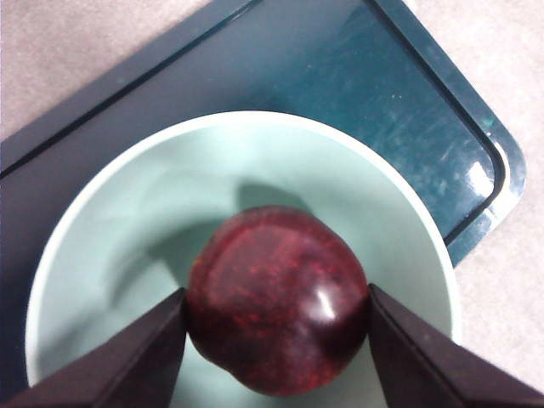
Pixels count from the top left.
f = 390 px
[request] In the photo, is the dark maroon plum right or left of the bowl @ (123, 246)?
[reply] right
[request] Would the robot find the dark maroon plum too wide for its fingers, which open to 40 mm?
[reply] yes
